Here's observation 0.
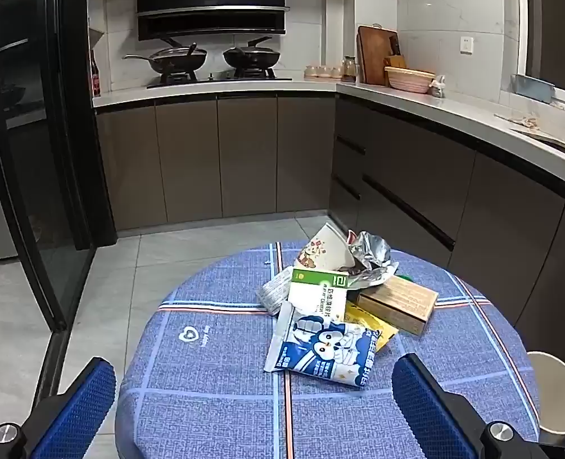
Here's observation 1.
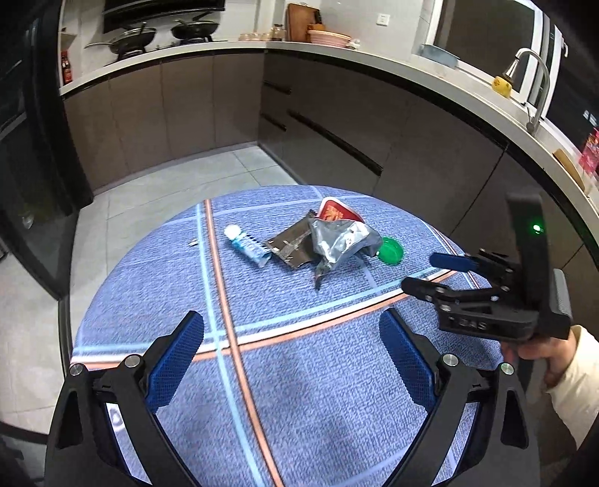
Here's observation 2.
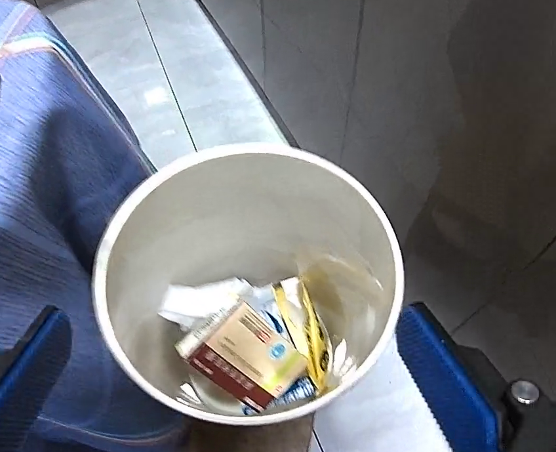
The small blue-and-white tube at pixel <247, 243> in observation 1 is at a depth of 0.233 m.
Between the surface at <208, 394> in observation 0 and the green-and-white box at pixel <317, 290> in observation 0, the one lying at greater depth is the green-and-white box at pixel <317, 290> in observation 0.
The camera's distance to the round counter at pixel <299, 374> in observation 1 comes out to 0.173 m.
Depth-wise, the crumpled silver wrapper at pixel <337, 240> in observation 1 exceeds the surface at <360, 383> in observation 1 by 0.052 m.
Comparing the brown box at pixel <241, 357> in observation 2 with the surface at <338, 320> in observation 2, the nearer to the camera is the brown box at pixel <241, 357> in observation 2.
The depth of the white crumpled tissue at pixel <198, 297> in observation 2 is 0.360 m.
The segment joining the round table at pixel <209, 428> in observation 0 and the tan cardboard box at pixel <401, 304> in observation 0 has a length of 0.309 m.
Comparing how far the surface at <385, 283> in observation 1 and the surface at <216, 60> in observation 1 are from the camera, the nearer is the surface at <385, 283> in observation 1.
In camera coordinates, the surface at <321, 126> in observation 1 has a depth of 0.942 m.
